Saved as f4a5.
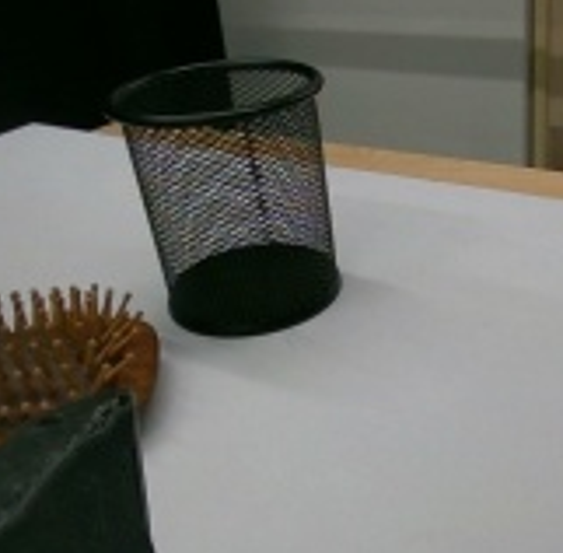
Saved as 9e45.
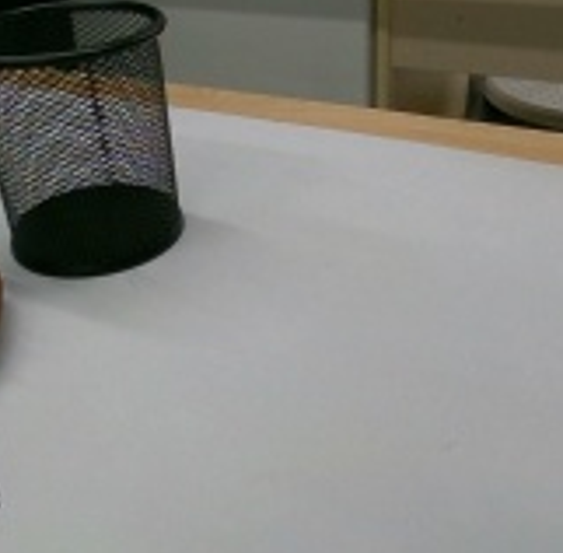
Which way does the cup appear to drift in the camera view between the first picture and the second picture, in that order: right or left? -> left
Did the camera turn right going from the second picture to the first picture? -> no
